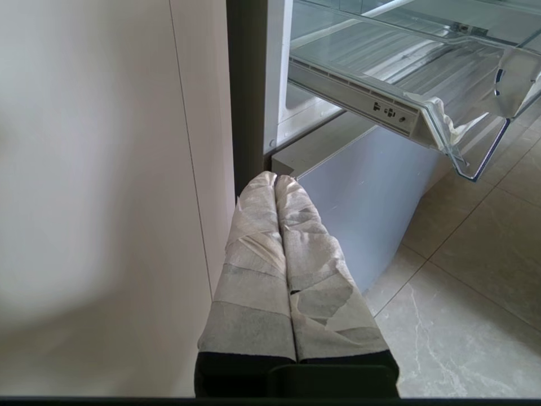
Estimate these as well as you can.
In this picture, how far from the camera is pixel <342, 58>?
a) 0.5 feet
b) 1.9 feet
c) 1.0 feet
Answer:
b) 1.9 feet
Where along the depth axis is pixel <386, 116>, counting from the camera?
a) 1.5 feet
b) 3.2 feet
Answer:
a) 1.5 feet
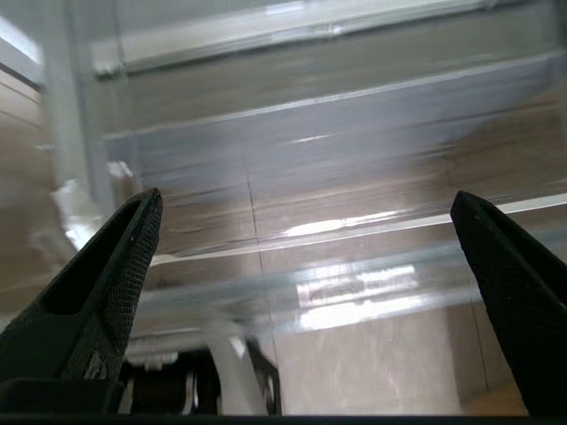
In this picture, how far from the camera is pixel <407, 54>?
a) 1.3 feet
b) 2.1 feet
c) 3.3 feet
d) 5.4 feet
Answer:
a) 1.3 feet
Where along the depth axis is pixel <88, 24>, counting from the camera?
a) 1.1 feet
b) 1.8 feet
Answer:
a) 1.1 feet
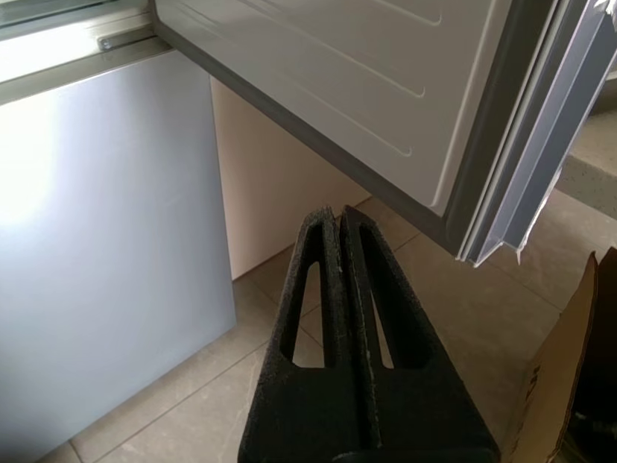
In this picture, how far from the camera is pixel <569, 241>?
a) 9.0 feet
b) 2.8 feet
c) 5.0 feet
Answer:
c) 5.0 feet
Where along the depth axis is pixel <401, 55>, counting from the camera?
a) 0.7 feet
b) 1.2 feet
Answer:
b) 1.2 feet
